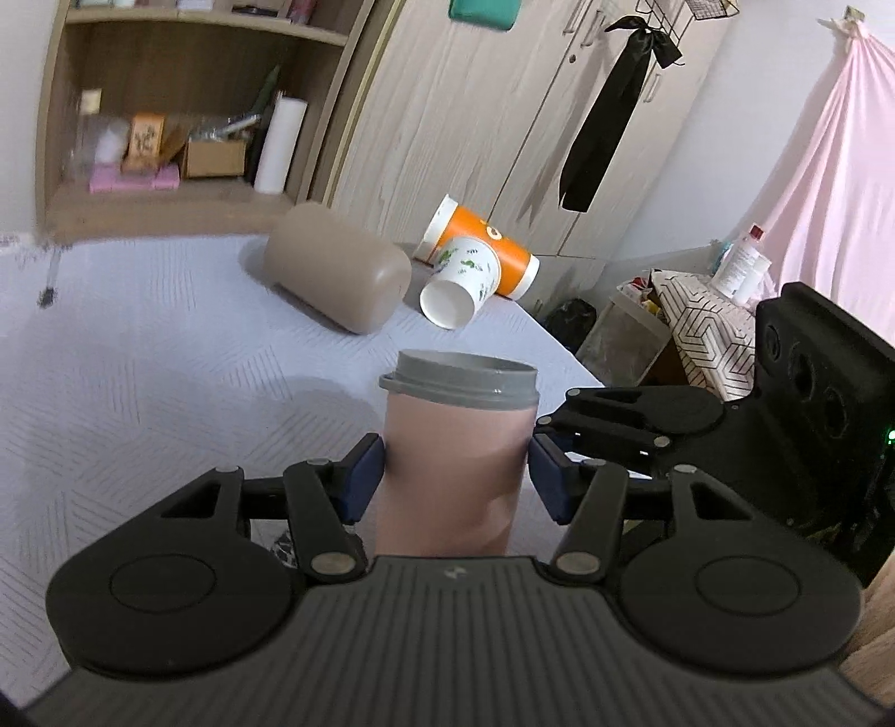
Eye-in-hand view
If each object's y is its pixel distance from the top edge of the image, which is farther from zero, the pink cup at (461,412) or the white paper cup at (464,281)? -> the pink cup
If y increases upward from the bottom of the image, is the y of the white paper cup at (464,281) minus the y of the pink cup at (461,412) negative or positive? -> positive
